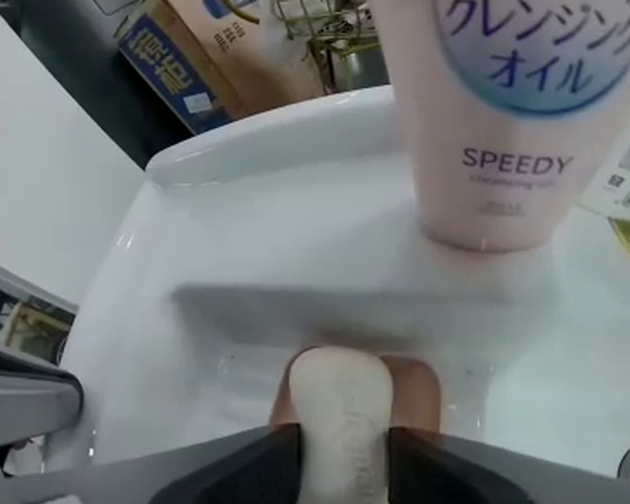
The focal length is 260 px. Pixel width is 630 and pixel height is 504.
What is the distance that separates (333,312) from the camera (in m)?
0.120

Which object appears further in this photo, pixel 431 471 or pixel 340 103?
pixel 340 103

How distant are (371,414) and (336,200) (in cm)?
10.0

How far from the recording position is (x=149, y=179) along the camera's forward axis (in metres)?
0.206

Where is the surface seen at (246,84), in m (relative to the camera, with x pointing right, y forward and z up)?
(-0.158, 0.566, 0.383)

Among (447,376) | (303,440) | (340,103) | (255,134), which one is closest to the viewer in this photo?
(303,440)

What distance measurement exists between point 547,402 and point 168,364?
0.730 feet

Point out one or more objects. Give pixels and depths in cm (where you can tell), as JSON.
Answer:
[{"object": "pink soap dish", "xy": [423, 381], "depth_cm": 10.8}, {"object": "pink cleansing-oil bottle", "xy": [530, 52]}]

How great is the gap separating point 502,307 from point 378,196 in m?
0.074

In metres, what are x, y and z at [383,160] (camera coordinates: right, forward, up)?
(0.034, 0.132, 0.048)

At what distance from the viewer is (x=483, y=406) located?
4.07 inches

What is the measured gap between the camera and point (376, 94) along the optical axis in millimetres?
128

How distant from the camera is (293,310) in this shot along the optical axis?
129mm

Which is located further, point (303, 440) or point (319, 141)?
point (319, 141)

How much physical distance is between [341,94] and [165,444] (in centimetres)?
23.2

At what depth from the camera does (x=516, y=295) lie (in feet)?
0.273

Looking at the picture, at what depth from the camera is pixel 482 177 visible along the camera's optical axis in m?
0.061

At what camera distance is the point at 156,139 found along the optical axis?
0.593m
